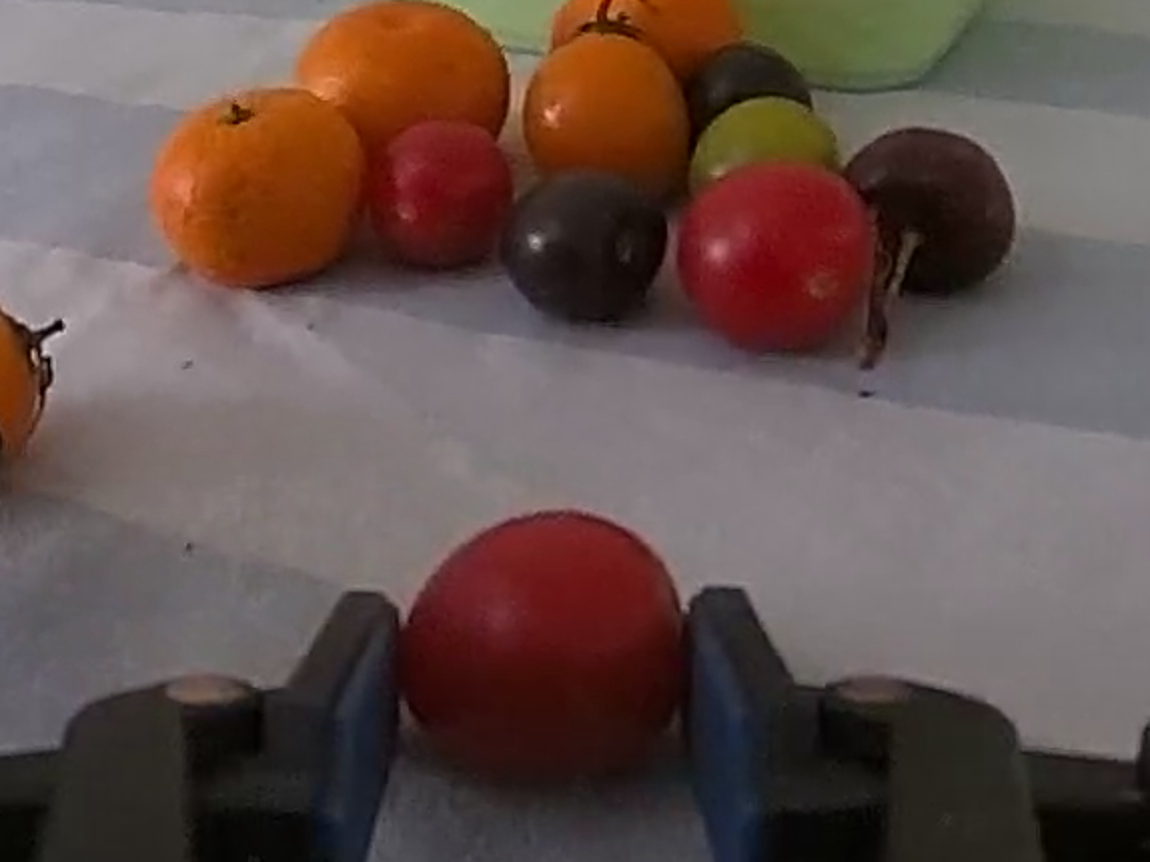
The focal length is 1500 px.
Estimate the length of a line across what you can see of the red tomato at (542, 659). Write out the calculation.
Real span ≈ 2.7 cm
Edge pixels: (542, 512), (542, 786)
Span in the image = 786 − 512 = 274 px
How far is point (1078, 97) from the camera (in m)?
0.303
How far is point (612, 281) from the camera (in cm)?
22.8
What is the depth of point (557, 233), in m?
0.228
